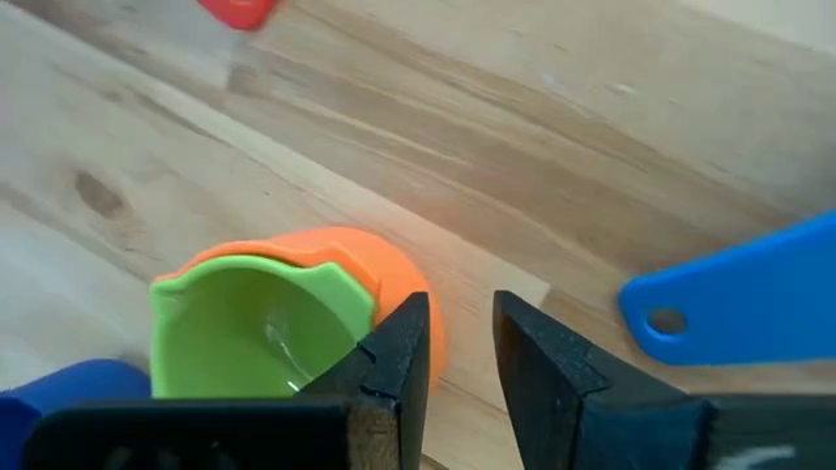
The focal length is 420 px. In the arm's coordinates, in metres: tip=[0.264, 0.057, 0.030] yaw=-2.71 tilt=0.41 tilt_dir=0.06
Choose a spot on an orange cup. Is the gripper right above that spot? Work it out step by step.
Orange cup: pixel (397, 282)
Where the gripper would land: (501, 265)
Gap right in the picture ≈ -0.027 m
Gap up in the picture ≈ -0.001 m
Picture right, in the arm's axes = (cos(yaw), sin(yaw)) = (cos(-2.71), sin(-2.71)) = (-0.908, -0.418)
Picture up, in the arm's axes = (-sin(yaw), cos(yaw)) = (0.418, -0.908)
Move = gap right × picture right + gap up × picture up = -0.027 × (-0.908, -0.418) + (-0.001) × (0.418, -0.908) = (0.024, 0.012) m
Goal = tip + move = (0.264, 0.057) + (0.024, 0.012) = (0.288, 0.069) m
Length of the move = √(0.024² + 0.012²) = 0.027 m
Lined up (within 0.02 m)? 0.027 ≥ 0.02, so no
